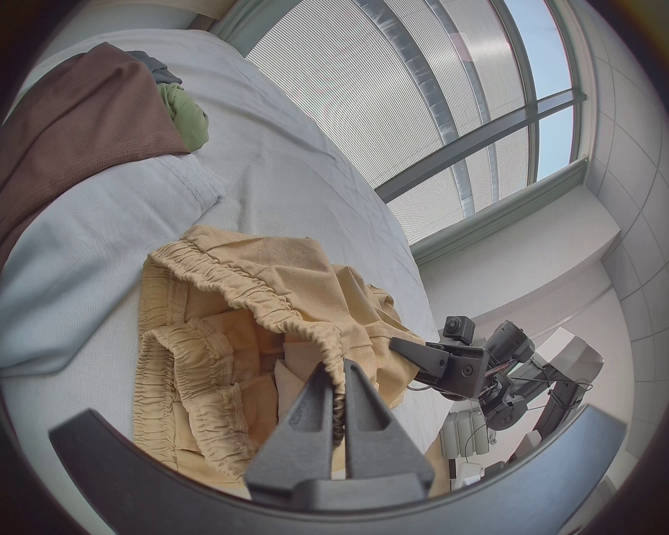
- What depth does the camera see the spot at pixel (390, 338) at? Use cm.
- I'd estimate 15.8 centimetres.
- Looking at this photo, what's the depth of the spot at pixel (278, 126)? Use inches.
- I'd say 16.5 inches.
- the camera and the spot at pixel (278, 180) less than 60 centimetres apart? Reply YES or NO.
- YES
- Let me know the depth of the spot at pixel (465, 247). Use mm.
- Its depth is about 1773 millimetres.
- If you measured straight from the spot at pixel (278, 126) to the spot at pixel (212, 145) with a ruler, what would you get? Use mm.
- Approximately 292 millimetres.
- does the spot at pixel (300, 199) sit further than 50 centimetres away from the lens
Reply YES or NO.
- NO
